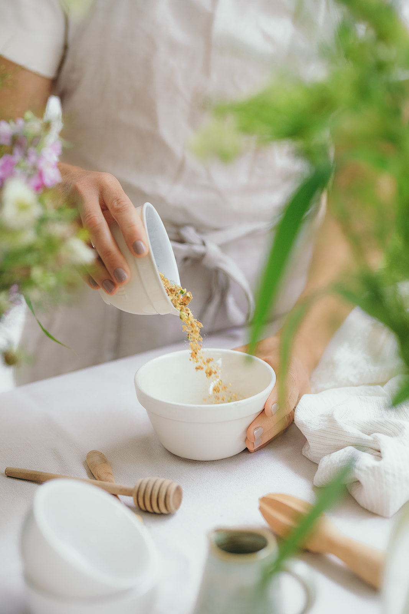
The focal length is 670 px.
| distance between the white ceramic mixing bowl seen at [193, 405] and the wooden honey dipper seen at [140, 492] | 8.4 cm. |
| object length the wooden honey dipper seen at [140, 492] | 14.4 cm. |
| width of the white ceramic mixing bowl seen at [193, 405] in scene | 11.3 cm. |
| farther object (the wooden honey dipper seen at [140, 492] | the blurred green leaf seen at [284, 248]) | The wooden honey dipper. |
